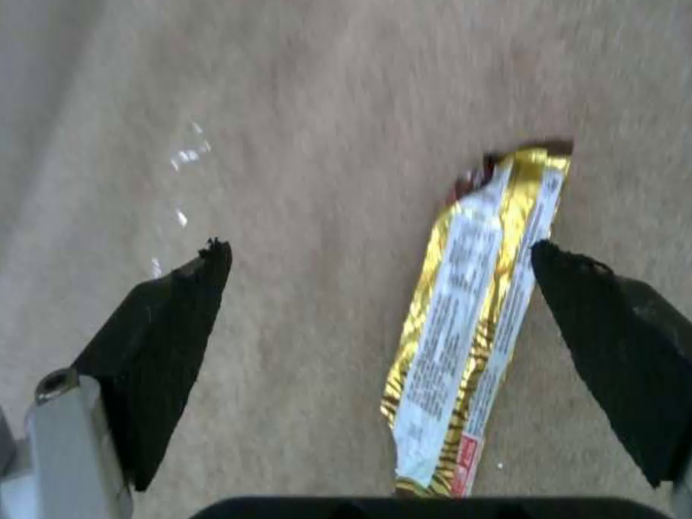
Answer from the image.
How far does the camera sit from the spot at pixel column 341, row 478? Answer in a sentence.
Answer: Its depth is about 10.6 inches.
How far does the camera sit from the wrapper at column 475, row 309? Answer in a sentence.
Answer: Its depth is about 9.1 inches.
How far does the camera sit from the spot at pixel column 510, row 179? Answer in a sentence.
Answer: Its depth is about 9.2 inches.
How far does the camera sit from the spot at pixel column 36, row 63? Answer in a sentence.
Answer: Its depth is about 15.2 inches.
